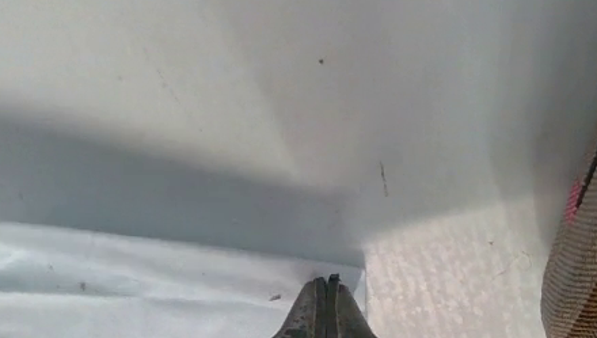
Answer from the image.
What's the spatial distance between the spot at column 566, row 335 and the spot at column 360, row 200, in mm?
60 mm

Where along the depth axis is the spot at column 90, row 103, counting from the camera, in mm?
163 mm

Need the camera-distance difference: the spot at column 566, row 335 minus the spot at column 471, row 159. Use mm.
-23 mm

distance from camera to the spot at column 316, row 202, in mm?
157 mm

